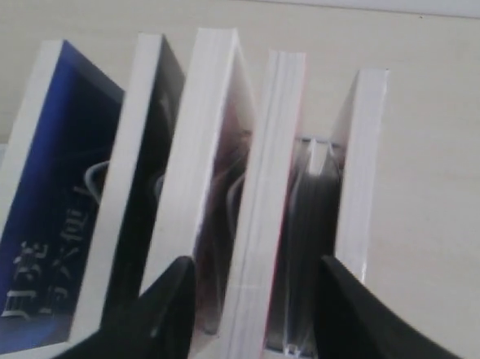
<question>Estimate the sideways and vertical offset of the red-orange book from the gripper's line of sight. (Unit: inches) Count right and up as positive.</question>
<answer>0.3, 0.3</answer>
<question>Would the gripper still be short of the red-orange book after advancing 0.8 in in the direction it points? Write 1 for yes and 0 for no.</question>
<answer>1</answer>
